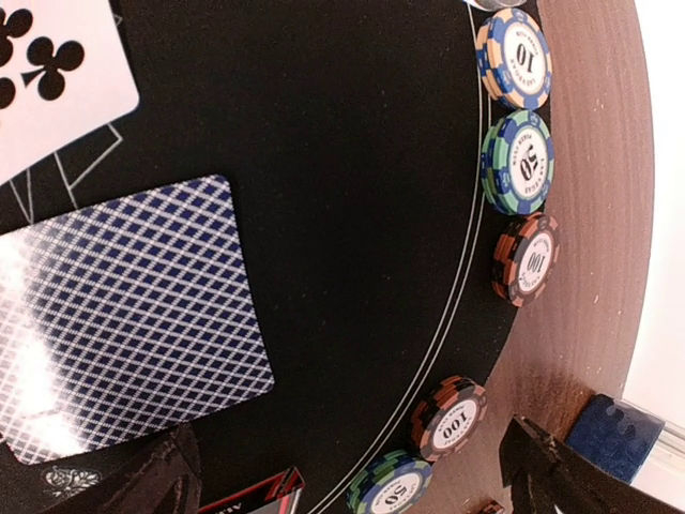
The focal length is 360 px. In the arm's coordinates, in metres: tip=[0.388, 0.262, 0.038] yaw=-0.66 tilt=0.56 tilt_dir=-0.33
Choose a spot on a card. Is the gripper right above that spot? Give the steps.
Card: pixel (67, 82)
Going straight down, the gripper lands at: (317, 407)
Error right in the image ≈ -0.059 m
Error up in the image ≈ 0.099 m
Image right, in the arm's axes = (cos(yaw), sin(yaw)) = (cos(-0.66), sin(-0.66)) = (0.790, -0.613)
Image up, in the arm's axes = (-sin(yaw), cos(yaw)) = (0.613, 0.790)
Move = error right * image right + error up * image up = -0.059 * (0.790, -0.613) + 0.099 * (0.613, 0.790) = (0.014, 0.114) m
Goal = tip + move = (0.388, 0.262) + (0.014, 0.114) = (0.402, 0.376) m
Length of the move = sqrt(0.014^2 + 0.114^2) = 0.115 m
Lined up (within 0.02 m)? 0.115 >= 0.02, so no
